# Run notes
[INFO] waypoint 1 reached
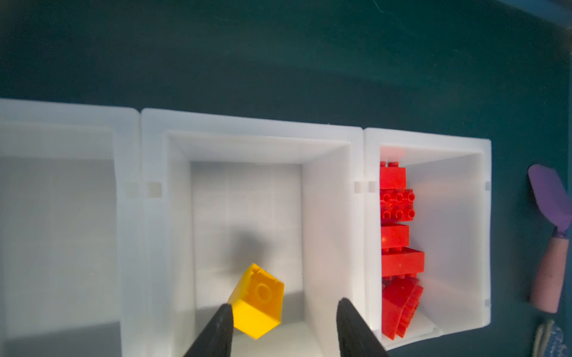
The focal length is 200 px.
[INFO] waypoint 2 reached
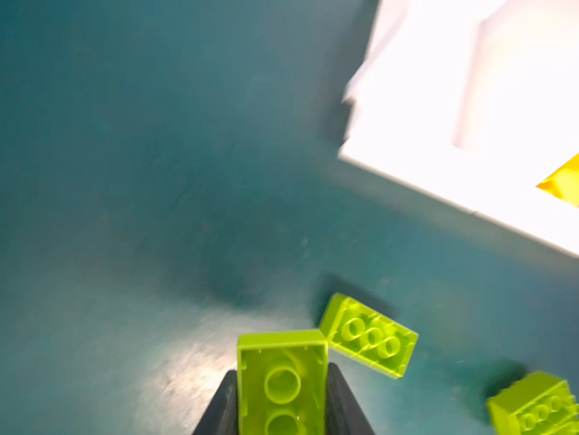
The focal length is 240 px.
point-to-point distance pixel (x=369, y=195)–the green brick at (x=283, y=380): 0.16 metres
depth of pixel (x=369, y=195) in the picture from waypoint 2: 0.20 metres
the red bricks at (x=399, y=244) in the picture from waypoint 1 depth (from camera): 0.19 metres
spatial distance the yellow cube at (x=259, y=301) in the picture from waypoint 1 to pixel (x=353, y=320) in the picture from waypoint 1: 0.06 metres
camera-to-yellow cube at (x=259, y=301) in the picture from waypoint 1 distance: 0.12 metres
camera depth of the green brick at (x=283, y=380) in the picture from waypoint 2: 0.08 metres
